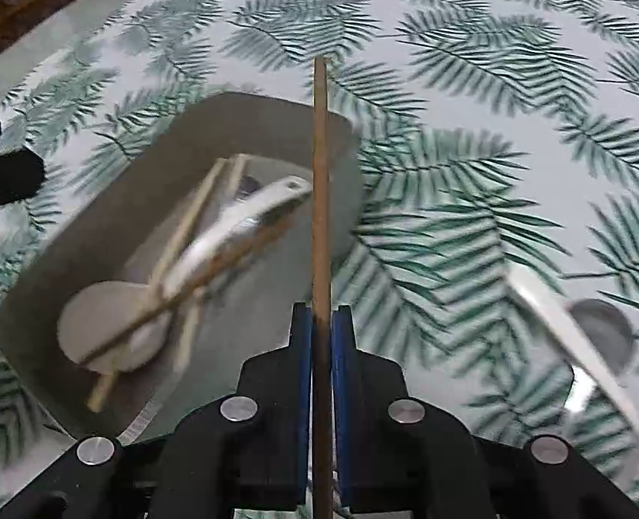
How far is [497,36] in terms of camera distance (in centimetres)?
37.0

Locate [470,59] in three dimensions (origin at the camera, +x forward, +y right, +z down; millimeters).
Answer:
(352, 131, -169)

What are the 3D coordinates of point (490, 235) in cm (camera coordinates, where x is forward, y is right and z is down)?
(24.5, 9.6, -1.2)

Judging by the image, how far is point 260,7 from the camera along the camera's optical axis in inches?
19.23

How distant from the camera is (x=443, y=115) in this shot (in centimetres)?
31.2

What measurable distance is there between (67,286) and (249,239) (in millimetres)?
113

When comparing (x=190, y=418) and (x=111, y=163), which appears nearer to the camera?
(x=190, y=418)

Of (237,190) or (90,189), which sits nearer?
(237,190)

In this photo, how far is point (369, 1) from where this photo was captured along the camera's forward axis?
0.45 m

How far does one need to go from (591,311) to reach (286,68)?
32.0 cm

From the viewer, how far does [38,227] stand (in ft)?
1.04

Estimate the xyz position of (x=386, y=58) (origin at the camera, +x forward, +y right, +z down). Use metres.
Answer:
(0.371, 0.059, -0.175)

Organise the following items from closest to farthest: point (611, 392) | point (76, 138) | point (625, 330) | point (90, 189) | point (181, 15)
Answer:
point (611, 392) < point (625, 330) < point (90, 189) < point (76, 138) < point (181, 15)

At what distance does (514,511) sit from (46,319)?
0.25 m

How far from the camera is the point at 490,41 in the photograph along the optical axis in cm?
36.6

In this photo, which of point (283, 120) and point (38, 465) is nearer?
point (38, 465)

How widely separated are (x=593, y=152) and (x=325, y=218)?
23.1cm

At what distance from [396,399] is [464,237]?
17.6 centimetres

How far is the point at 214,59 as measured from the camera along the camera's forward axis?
0.43m

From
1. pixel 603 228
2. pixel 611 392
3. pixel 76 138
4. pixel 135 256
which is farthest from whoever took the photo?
pixel 76 138

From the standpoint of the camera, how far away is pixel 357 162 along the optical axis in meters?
0.23

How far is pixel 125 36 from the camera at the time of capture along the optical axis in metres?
0.53

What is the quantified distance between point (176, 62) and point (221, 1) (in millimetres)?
164
